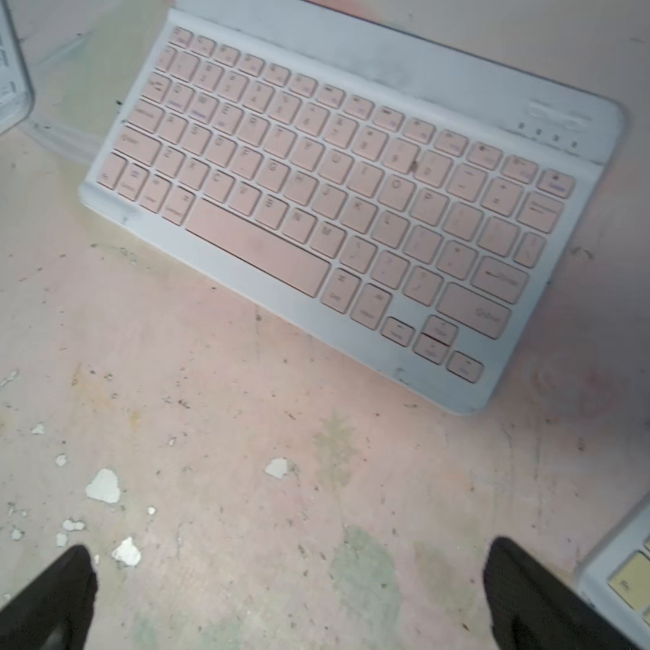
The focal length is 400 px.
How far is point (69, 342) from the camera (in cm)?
24.2
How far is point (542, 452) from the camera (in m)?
0.18
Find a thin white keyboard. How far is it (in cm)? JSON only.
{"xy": [402, 212], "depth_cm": 20.5}
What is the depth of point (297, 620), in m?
0.19
